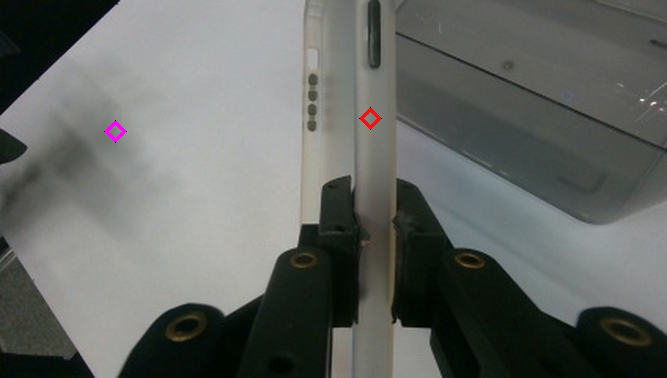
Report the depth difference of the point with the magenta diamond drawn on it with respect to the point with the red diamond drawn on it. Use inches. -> The point with the magenta diamond drawn on it sits 10.1 inches further back.
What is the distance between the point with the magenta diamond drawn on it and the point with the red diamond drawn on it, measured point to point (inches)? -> Estimated: 13.5 inches.
